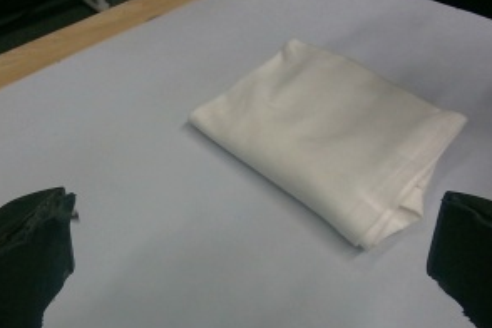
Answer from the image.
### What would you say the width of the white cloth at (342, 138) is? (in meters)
0.169 m.

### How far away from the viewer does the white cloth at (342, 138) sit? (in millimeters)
268 mm.

